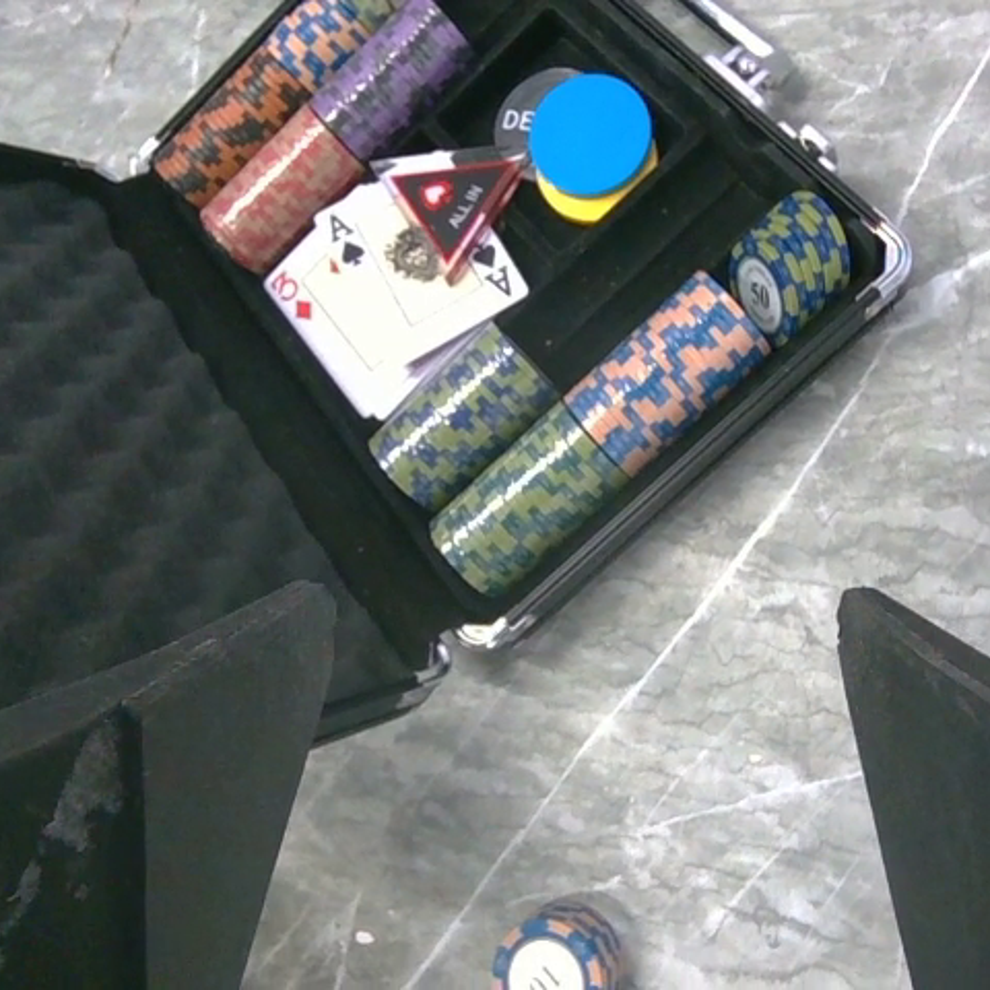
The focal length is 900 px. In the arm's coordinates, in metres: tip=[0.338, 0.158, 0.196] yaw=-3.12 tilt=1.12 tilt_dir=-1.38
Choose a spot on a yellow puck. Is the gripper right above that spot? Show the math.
Yellow puck: at (576, 207)
Spot straight below the gripper: (769, 652)
Error right in the image ≈ -0.068 m
Error up in the image ≈ 0.177 m
Image right, in the arm's axes = (cos(yaw), sin(yaw)) = (cos(-3.12), sin(-3.12)) = (-1.000, -0.022)
Image up, in the arm's axes = (-sin(yaw), cos(yaw)) = (0.022, -1.000)
Move = error right * image right + error up * image up = -0.068 * (-1.000, -0.022) + 0.177 * (0.022, -1.000) = (0.072, -0.176) m
Target = tip + move = (0.338, 0.158) + (0.072, -0.176) = (0.410, -0.018) m
Distance to move = sqrt(0.072^2 + (-0.176)^2) = 0.190 m
Lined up (within 0.02 m)? 0.190 >= 0.02, so no
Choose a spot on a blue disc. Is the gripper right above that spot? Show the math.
Blue disc: at (588, 139)
Spot straight below the gripper: (769, 652)
Error right in the image ≈ -0.060 m
Error up in the image ≈ 0.201 m
Image right, in the arm's axes = (cos(yaw), sin(yaw)) = (cos(-3.12), sin(-3.12)) = (-1.000, -0.022)
Image up, in the arm's axes = (-sin(yaw), cos(yaw)) = (0.022, -1.000)
Move = error right * image right + error up * image up = -0.060 * (-1.000, -0.022) + 0.201 * (0.022, -1.000) = (0.064, -0.200) m
Target = tip + move = (0.338, 0.158) + (0.064, -0.200) = (0.402, -0.042) m
Distance to move = sqrt(0.064^2 + (-0.200)^2) = 0.210 m
Lined up (within 0.02 m)? 0.210 >= 0.02, so no
